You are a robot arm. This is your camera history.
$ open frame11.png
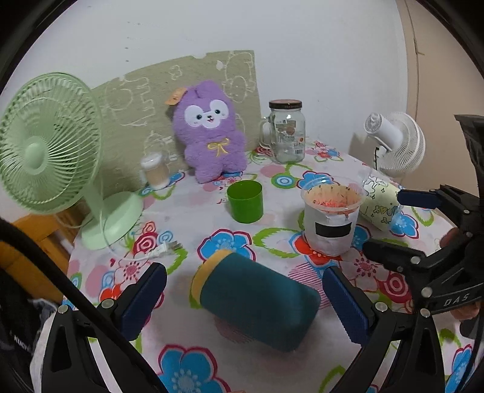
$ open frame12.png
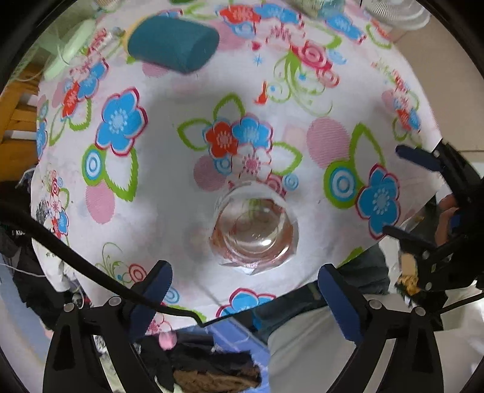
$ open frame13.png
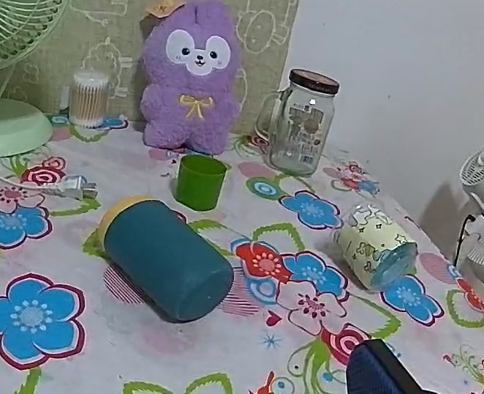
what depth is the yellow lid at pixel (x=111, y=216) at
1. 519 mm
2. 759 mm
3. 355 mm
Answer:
3.
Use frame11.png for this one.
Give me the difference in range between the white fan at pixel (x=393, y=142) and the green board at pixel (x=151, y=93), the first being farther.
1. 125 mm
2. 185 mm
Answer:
2.
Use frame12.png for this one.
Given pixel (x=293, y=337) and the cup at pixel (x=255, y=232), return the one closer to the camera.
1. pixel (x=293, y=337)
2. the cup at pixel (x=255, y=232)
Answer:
2.
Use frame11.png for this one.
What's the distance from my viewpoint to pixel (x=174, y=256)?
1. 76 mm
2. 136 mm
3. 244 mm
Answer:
3.
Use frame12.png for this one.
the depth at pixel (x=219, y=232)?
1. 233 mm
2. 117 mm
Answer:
2.
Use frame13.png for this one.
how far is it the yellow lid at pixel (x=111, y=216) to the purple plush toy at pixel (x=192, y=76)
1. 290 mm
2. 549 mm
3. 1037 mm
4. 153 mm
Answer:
1.
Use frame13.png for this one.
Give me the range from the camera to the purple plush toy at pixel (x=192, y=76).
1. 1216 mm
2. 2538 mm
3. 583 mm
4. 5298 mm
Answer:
3.
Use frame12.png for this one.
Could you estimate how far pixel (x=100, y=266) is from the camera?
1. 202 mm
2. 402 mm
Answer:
1.
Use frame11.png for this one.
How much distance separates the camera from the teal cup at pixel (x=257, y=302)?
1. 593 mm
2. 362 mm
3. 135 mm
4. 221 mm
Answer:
3.
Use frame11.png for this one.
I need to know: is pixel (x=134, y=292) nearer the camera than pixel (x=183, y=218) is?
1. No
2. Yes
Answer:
2.
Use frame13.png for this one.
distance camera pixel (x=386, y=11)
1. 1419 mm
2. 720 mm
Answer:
2.
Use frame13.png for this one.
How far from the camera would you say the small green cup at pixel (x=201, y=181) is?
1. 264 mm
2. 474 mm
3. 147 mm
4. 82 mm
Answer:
2.
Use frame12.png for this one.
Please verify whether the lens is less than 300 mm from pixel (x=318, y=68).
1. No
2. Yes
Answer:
2.
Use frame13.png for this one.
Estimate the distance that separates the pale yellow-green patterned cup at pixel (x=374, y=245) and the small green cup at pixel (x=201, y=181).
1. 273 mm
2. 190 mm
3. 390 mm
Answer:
2.
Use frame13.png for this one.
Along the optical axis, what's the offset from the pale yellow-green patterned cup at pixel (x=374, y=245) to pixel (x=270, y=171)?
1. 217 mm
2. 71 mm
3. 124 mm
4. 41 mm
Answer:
1.
